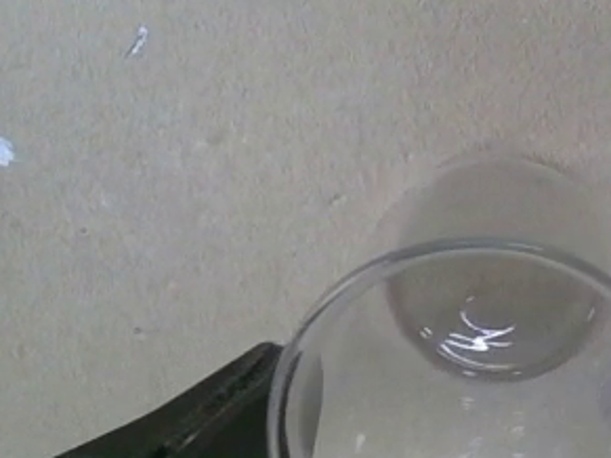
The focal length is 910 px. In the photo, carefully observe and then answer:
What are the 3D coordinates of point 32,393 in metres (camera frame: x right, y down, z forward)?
(-0.056, 0.035, 0.214)

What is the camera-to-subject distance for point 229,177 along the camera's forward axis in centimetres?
19.1

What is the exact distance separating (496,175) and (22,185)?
0.096m

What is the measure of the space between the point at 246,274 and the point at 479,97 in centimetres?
6.1

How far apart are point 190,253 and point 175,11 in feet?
0.160

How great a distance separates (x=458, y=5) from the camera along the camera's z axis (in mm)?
172

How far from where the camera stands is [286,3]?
0.589 ft

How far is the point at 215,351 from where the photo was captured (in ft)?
0.662

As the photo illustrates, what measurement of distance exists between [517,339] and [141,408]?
85mm

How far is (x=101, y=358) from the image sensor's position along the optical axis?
0.208 m

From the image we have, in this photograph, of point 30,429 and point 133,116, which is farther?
point 30,429

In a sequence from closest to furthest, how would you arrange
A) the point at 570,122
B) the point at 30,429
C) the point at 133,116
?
the point at 570,122
the point at 133,116
the point at 30,429

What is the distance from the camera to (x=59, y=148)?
19.7 centimetres

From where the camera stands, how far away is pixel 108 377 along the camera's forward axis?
20.9 cm

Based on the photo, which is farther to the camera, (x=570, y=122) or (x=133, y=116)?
(x=133, y=116)

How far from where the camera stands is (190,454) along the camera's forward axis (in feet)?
0.340

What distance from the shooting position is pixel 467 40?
0.567ft

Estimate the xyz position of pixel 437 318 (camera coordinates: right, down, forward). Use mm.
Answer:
(26, 18, 178)

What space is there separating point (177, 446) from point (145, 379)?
4.17 inches

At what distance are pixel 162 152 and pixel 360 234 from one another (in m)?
0.043

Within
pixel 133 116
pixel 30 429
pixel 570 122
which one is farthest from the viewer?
pixel 30 429

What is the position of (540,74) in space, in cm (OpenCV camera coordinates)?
(4.6, -3.0, 17.1)
